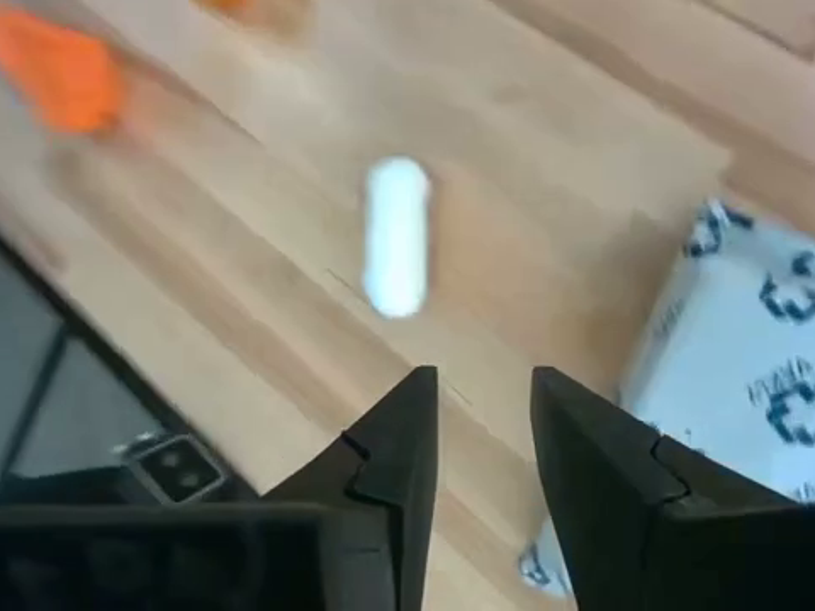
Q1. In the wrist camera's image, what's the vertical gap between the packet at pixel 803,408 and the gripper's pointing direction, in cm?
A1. 5.2 down

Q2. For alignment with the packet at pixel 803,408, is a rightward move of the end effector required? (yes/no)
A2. yes

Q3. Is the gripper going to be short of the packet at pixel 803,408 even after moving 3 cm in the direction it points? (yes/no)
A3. yes

